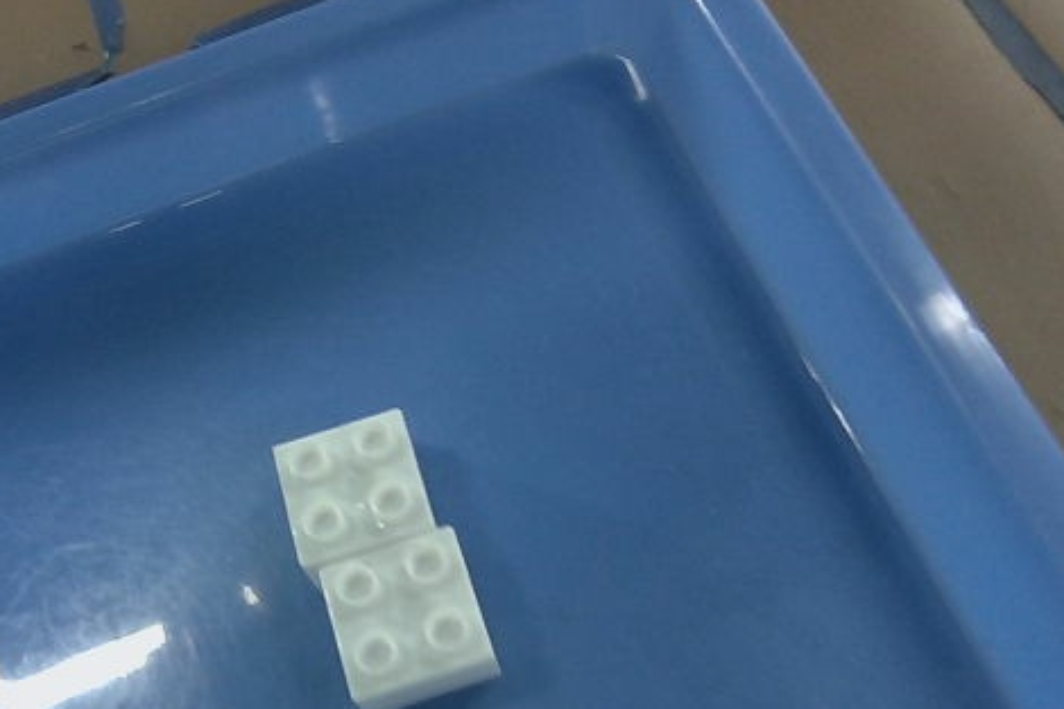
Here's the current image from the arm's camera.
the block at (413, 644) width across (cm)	3
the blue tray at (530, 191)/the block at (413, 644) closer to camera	block
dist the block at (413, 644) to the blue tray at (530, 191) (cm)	14
